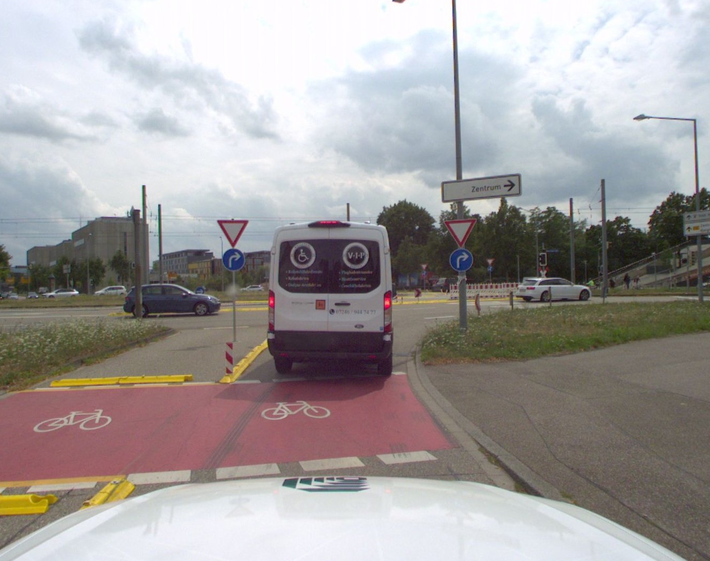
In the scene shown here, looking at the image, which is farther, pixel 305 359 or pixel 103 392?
pixel 305 359

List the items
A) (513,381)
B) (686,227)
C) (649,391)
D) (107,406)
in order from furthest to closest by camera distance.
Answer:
(686,227)
(513,381)
(649,391)
(107,406)

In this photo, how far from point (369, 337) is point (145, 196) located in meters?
35.2

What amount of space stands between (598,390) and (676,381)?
4.02 feet

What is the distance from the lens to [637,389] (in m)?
7.05

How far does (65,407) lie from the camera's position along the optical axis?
245 inches

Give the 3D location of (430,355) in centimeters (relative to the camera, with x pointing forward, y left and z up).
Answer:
(1024, -144, -144)

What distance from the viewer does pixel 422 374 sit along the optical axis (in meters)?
8.72

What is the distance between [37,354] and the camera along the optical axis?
873 cm

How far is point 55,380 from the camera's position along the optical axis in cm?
764

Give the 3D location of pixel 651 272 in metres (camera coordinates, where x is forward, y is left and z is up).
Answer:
(79.41, -43.14, 1.19)

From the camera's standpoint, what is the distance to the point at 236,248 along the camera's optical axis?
13.5m

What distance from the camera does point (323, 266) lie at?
311 inches

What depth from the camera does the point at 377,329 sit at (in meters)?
7.81

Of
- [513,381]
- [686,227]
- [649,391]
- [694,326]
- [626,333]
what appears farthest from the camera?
[686,227]

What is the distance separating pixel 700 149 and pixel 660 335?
19.4m

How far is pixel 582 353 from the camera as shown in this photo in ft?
36.2

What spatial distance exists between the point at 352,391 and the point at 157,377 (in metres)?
3.19

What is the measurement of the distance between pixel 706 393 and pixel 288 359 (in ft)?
19.1

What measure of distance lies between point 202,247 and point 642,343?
426 inches

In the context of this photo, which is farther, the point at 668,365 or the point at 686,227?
the point at 686,227

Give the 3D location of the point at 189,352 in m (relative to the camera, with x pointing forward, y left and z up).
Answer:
(11.30, 3.74, -1.59)

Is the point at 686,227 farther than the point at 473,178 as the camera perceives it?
Yes
